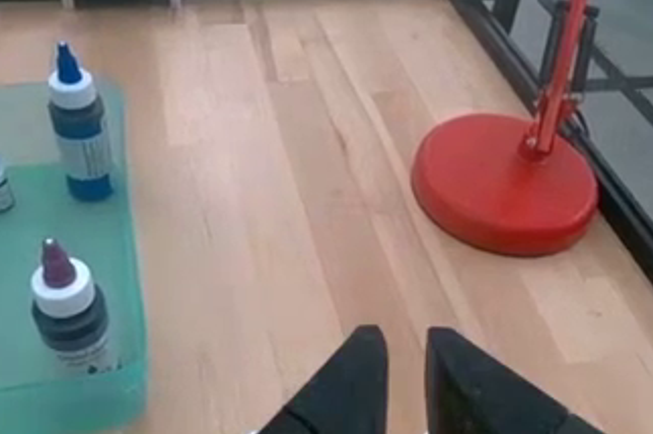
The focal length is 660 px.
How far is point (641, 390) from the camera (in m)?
0.423
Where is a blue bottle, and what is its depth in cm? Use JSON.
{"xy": [74, 98], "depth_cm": 41.3}
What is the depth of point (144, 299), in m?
0.430
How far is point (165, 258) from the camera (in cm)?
45.4
